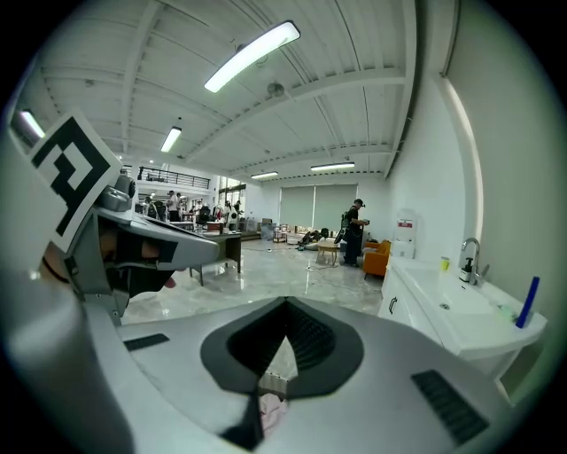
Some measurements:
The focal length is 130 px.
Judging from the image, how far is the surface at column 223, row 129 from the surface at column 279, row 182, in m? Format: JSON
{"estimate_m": 3.3}
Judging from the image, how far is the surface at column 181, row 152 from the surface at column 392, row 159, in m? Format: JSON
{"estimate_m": 5.6}
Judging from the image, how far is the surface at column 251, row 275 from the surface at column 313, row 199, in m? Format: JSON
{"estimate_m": 3.7}
